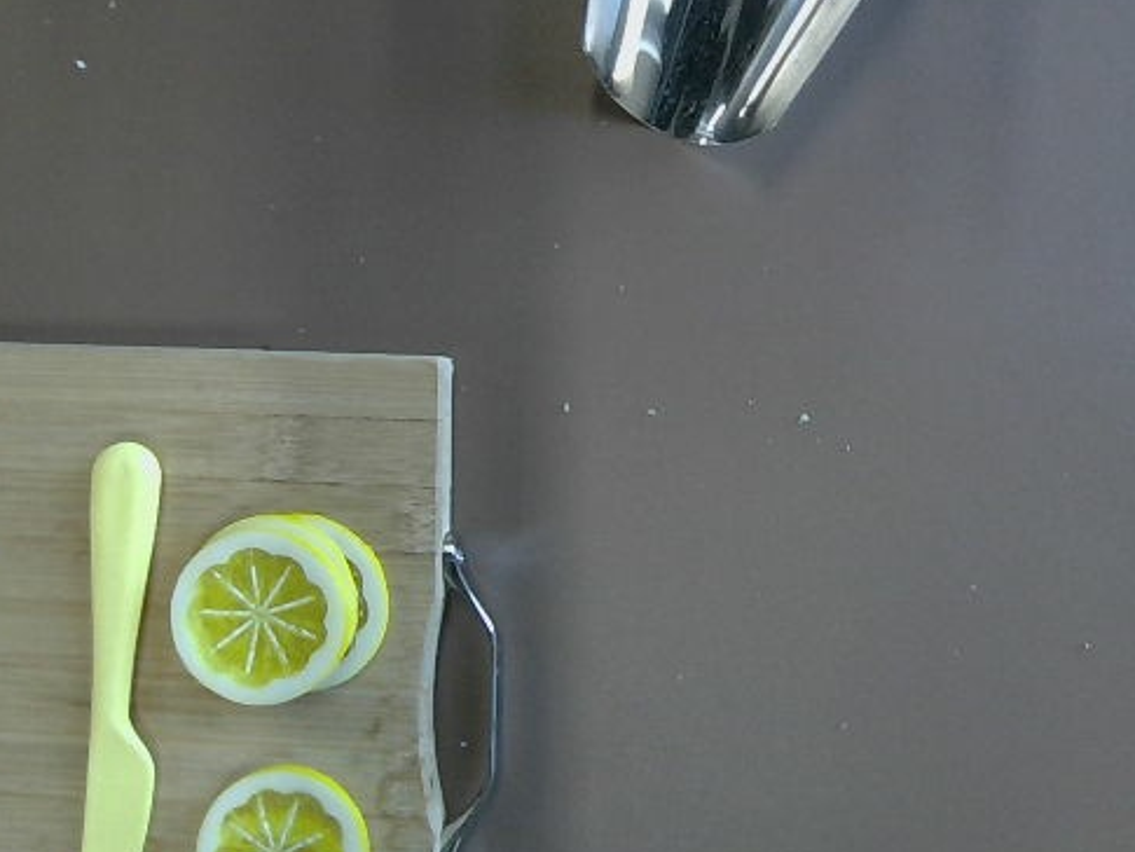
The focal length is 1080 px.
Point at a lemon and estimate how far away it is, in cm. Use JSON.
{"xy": [286, 825], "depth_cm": 35.7}
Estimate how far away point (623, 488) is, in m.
0.371
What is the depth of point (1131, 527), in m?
0.363
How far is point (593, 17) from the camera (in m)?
0.342
